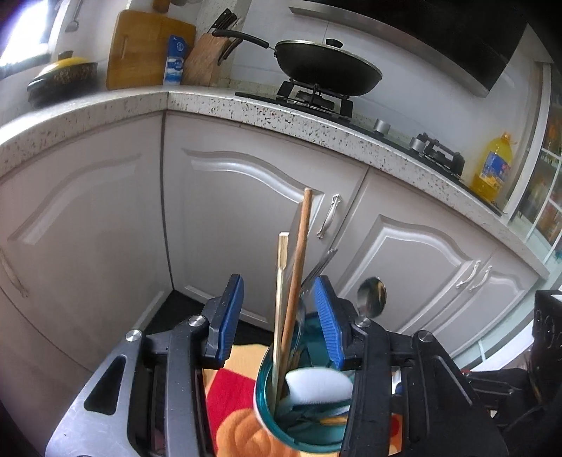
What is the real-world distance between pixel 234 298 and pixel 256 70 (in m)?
0.984

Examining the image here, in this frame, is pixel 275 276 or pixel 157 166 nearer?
pixel 157 166

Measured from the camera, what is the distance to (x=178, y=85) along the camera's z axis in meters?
0.535

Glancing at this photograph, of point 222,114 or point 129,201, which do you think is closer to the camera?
point 222,114

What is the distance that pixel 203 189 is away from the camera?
47.4 cm

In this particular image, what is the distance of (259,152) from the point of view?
39.6 centimetres

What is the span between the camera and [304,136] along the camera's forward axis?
13.38 inches

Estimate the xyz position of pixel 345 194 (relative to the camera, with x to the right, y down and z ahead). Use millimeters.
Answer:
(129, -67, 400)

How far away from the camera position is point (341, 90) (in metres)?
0.487

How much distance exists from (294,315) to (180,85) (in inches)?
32.45

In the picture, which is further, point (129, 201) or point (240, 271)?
point (240, 271)

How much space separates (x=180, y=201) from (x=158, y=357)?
50.9cm

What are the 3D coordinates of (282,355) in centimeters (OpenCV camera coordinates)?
(0.3, 9.3, 14.1)

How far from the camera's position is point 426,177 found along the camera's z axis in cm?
31.6

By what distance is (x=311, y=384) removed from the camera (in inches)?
4.89

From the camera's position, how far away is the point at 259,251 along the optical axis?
1.754 feet

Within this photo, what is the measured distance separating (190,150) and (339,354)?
47.1cm
